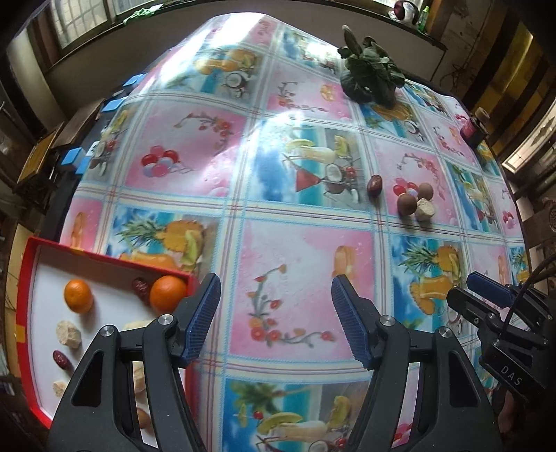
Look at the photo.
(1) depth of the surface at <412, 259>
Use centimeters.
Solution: Around 19.4 cm.
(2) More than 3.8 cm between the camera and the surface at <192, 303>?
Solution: Yes
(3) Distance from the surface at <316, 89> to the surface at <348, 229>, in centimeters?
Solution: It comes to 25.0 cm.
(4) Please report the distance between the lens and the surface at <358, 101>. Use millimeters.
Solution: It's about 299 mm away.
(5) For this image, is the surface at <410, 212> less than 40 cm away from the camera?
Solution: Yes
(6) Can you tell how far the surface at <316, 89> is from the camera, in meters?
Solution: Estimated at 0.299 m.
